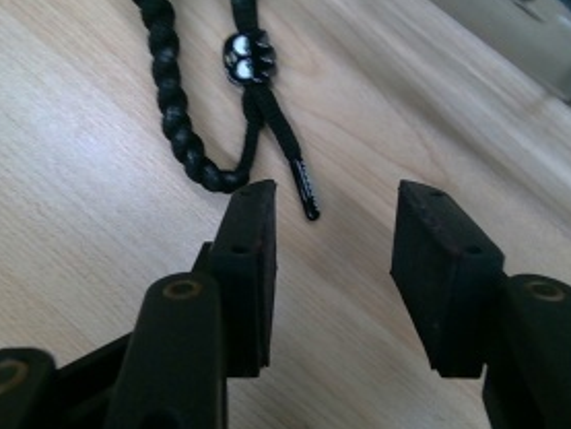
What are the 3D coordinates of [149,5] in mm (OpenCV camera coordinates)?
(-36, -56, 118)

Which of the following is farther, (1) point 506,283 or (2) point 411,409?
(2) point 411,409

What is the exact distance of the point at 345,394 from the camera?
0.435 feet

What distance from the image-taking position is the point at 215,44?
126mm

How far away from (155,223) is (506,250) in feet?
0.33

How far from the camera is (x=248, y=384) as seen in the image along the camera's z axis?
13.5 centimetres

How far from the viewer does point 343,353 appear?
13.2 cm

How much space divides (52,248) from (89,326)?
2.6 centimetres

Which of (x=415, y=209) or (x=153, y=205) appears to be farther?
(x=153, y=205)

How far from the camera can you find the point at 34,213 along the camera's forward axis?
0.14 metres

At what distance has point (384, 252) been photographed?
12.8cm

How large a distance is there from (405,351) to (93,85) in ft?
0.39

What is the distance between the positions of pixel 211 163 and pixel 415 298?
6.8 centimetres

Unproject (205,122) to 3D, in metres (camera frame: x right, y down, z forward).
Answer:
(-0.023, -0.026, 0.129)

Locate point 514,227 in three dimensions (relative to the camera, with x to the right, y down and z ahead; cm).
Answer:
(6.4, 0.4, 12.4)

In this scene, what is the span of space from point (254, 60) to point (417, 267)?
0.07m

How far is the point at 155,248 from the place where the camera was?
0.13m

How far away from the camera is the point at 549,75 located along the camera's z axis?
0.11 m

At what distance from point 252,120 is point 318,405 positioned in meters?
0.09

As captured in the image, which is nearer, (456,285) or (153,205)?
(456,285)

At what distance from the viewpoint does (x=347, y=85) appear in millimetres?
124
